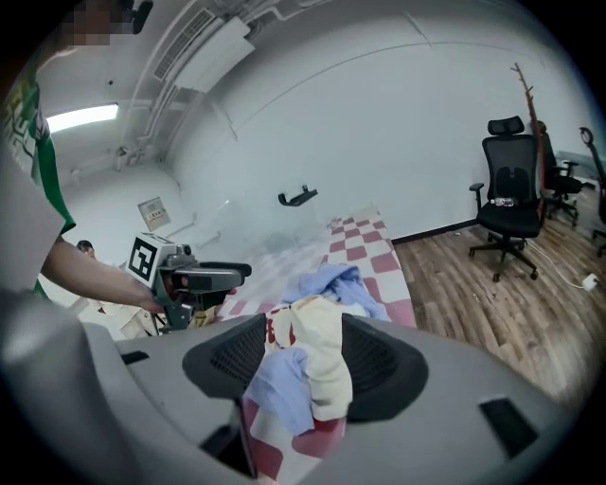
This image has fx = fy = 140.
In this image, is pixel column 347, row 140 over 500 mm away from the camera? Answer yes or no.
Yes.
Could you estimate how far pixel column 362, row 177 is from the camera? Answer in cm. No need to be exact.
Roughly 135 cm from the viewpoint.
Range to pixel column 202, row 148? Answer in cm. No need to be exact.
Pixel column 202, row 148 sits about 171 cm away.
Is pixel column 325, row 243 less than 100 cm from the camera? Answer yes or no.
Yes.
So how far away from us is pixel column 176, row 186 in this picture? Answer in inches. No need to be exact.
That's 86 in.
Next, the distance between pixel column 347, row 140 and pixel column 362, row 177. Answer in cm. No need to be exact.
I get 41 cm.
